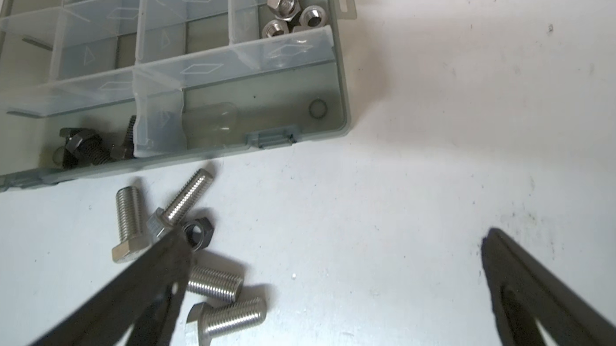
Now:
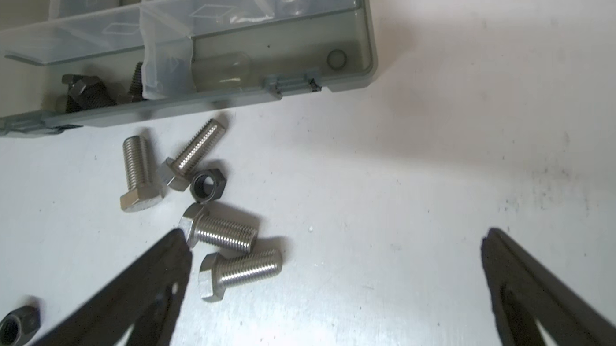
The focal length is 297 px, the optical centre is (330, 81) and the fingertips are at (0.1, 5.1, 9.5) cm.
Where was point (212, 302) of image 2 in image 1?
out of view
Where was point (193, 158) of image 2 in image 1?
[182, 208]
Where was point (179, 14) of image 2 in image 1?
[170, 72]
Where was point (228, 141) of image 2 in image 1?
[216, 190]
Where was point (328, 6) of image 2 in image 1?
[309, 59]
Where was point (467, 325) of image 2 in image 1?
out of view
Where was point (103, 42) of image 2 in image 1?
[99, 96]
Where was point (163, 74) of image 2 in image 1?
[154, 130]
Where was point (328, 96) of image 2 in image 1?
[310, 145]
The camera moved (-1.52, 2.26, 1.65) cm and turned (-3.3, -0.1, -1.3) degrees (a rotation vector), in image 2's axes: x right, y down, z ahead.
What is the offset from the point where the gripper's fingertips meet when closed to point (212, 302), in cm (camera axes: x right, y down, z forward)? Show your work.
In image 1: out of view, so can't triangulate
Depth ≈ 19.2 cm
Right of the camera ≈ -7.7 cm
Down from the camera ≈ 13.4 cm
From the fingertips = (right, down, depth) - fingertips = (-7.7, 13.4, 19.2) - (0.1, 5.1, 9.5) = (-7.8, 8.3, 9.7) cm
Would the fingertips close on that exact spot? no
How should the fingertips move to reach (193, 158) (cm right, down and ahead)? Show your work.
In image 1: (182, 208)
Lens distortion: small, but non-square pixels can throw off triangulation
Depth ≈ 21.6 cm
Right of the camera ≈ -10.0 cm
Down from the camera ≈ 5.2 cm
From the fingertips = (right, down, depth) - fingertips = (-10.0, 5.2, 21.6) - (0.1, 5.1, 9.5) = (-10.1, 0.1, 12.1) cm
Would the fingertips close on that exact spot? no
